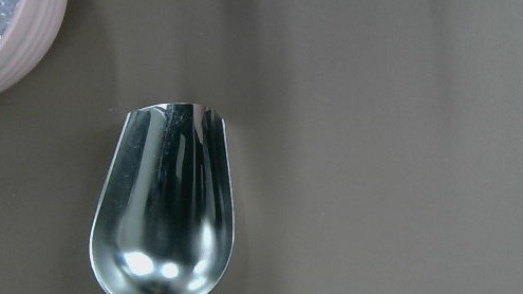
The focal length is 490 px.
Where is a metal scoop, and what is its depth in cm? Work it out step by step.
Pixel: (162, 234)
Edges: (90, 250), (217, 282)
Size in pixels = sqrt((217 - 90)^2 + (282 - 250)^2) = 131 px
Actual size: about 9.0 cm
Depth = focal length * actual size / size in pixels = 490 * 9.0 / 131 = 33.7 cm
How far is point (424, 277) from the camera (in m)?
0.37
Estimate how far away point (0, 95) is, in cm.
37.4
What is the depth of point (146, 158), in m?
0.35
